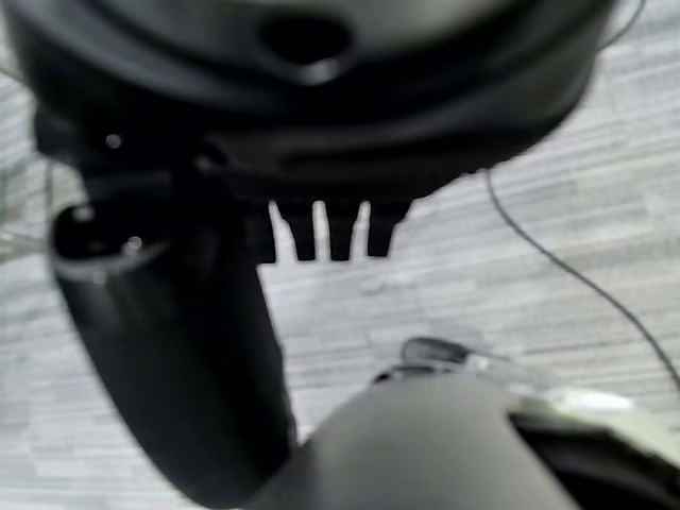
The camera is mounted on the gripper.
What is the depth value of the spot at (573, 357)? (Unit: millimetres) No need to be exact. Don't use digits.
five hundred fifty-three millimetres
At what distance from the camera does the spot at (512, 335) appear? (Unit: millimetres) No need to be exact. Don't use digits.
five hundred seventy-eight millimetres
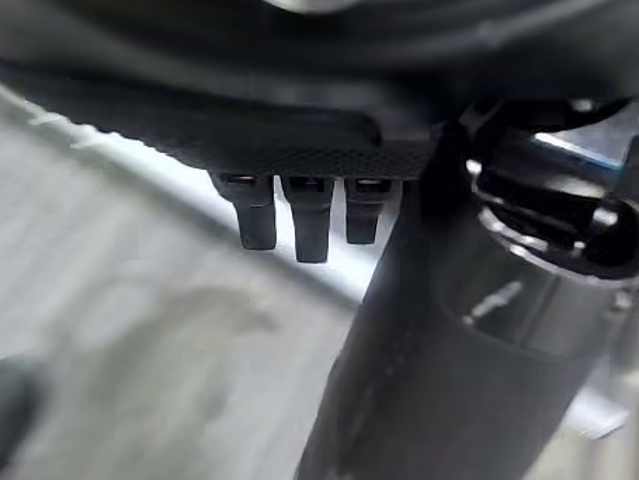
What is the depth value of the spot at (323, 317)? (Unit: millimetres) No need to be exact. Don't use digits.
six hundred sixty-seven millimetres
At what distance from the camera does the spot at (3, 222) appear? (Unit: millimetres) No need to be exact. Don't use digits.
five hundred sixty-six millimetres
